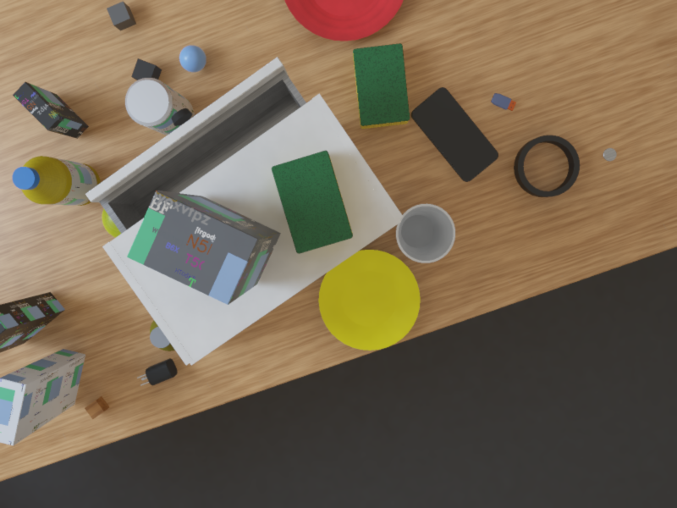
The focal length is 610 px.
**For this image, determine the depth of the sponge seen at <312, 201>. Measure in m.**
around 0.692 metres

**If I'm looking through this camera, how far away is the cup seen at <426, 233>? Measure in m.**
around 0.962 metres

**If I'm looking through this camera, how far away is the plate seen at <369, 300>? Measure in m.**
around 0.971 metres

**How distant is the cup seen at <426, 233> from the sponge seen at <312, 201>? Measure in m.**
around 0.318 metres

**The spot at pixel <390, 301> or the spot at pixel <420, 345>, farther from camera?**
the spot at pixel <420, 345>

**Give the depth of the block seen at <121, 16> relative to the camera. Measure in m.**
around 0.930 metres

